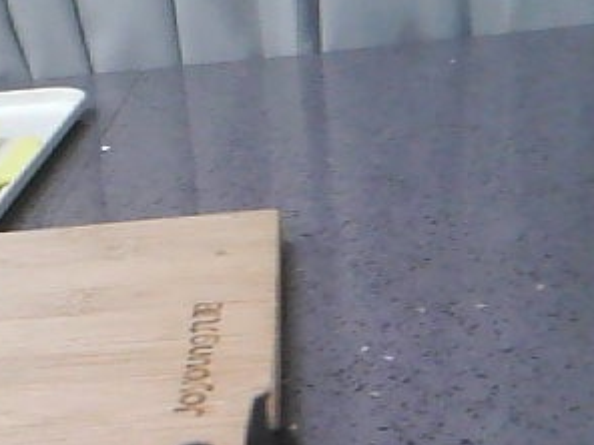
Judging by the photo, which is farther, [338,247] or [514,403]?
[338,247]

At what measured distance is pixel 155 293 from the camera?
1.143 ft

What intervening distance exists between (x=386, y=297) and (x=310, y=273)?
0.037 metres

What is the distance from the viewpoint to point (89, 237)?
0.403 m

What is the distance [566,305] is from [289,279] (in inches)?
4.07

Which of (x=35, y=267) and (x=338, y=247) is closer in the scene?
(x=35, y=267)

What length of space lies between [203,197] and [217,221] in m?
0.082

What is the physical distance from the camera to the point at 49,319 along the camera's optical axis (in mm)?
336

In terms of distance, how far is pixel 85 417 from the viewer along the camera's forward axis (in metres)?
0.277

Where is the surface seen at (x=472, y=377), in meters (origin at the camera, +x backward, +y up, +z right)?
(-0.315, -0.049, 0.055)

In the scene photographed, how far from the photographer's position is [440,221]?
43.5 centimetres

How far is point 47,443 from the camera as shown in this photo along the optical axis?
0.874 ft

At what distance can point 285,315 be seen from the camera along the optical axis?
0.363 meters

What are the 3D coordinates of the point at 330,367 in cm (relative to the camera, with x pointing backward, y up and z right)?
(-32.6, -4.8, 1.1)

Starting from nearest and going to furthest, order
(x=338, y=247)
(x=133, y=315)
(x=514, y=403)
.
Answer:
(x=514, y=403), (x=133, y=315), (x=338, y=247)

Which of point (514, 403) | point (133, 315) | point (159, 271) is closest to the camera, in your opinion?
point (514, 403)

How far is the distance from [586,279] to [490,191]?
0.099 metres

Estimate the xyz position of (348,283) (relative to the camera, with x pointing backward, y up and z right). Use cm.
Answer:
(-38.4, -2.4, 2.0)

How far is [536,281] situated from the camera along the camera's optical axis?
37.5 cm

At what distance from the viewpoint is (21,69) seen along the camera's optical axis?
0.772 meters

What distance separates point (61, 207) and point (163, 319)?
183 millimetres

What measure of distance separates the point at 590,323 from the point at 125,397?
0.159 m

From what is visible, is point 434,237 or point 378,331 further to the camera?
point 434,237
